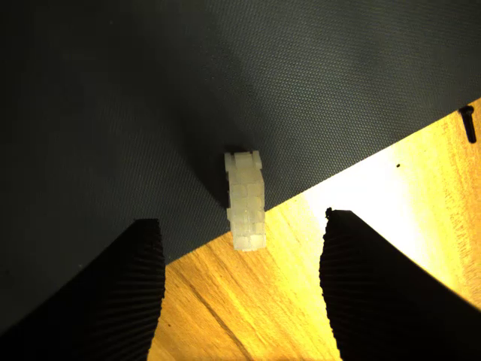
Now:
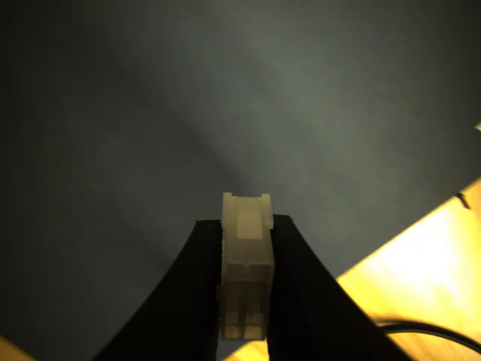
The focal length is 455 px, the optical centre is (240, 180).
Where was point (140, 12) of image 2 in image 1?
out of view
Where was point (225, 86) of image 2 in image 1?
out of view
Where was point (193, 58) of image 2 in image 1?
out of view
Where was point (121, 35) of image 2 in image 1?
out of view
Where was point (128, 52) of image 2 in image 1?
out of view
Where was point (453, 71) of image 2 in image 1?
out of view
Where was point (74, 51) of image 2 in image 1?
out of view
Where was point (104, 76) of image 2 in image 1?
out of view
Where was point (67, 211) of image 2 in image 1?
out of view
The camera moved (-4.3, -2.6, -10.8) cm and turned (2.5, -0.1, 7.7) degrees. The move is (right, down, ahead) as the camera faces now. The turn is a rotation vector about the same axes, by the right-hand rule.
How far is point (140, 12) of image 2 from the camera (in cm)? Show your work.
Match in image 1: out of view, so can't triangulate
Depth ≈ 20.1 cm
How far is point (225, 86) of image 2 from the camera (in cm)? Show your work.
Match in image 1: out of view, so can't triangulate
Depth ≈ 21.6 cm
